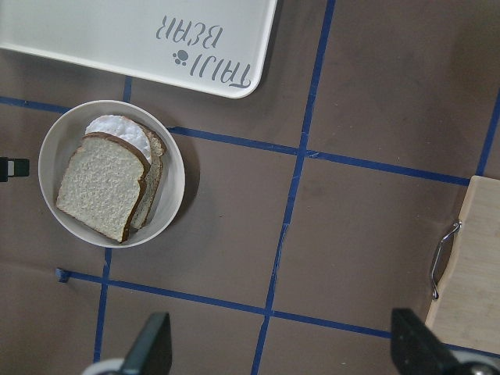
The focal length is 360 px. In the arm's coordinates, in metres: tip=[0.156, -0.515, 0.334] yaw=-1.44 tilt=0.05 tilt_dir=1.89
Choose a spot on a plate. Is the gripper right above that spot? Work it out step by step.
Plate: pixel (168, 169)
Spot straight below the gripper: (273, 199)
Offset right in the picture: about -0.144 m
Offset up in the picture: about 0.045 m
Picture right, in the arm's axes = (cos(yaw), sin(yaw)) = (cos(-1.44), sin(-1.44)) = (0.130, -0.991)
Picture up, in the arm's axes = (-sin(yaw), cos(yaw)) = (0.991, 0.130)
Move = offset right * picture right + offset up * picture up = -0.144 * (0.130, -0.991) + 0.045 * (0.991, 0.130) = (0.026, 0.149) m
Target = tip + move = (0.156, -0.515) + (0.026, 0.149) = (0.182, -0.366) m
Length of the move = sqrt(0.026^2 + 0.149^2) = 0.151 m
Lined up (within 0.02 m)? 0.151 >= 0.02, so no
